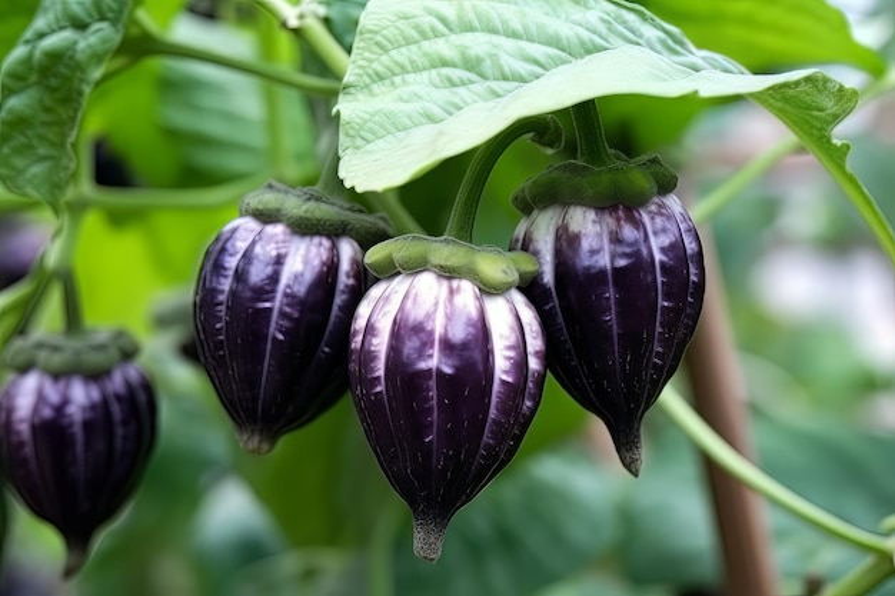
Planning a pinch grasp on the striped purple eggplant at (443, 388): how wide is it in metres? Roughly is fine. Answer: 0.05 meters
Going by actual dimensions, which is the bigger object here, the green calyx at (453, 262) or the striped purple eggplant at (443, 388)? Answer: the striped purple eggplant
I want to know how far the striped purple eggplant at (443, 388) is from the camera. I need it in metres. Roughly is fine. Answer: 0.53 meters
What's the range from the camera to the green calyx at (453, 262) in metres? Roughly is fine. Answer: 0.54 meters
